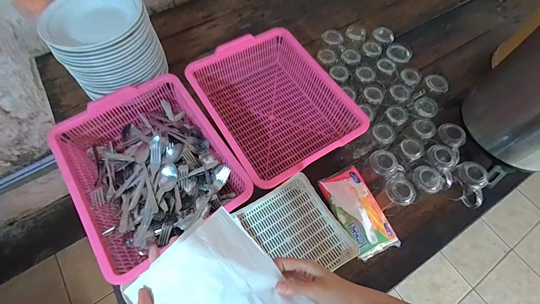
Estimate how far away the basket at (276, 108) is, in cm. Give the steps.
Edge pixels: (237, 38), (316, 160)
Physical span ≈ 38.2 cm
Span in the image = sqrt((316 - 237)^2 + (160 - 38)^2) = 145 px
Focal length ≈ 260 px
Distance from the camera = focal length * physical span / span in the image = 260 * 38.2 / 145 = 68.5 cm
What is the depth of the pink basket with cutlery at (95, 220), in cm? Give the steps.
Edge pixels: (79, 218), (212, 125)
Physical span ≈ 37.7 cm
Span in the image = sqrt((212 - 79)^2 + (218 - 125)^2) = 162 px
Distance from the camera = focal length * physical span / span in the image = 260 * 37.7 / 162 = 60.5 cm
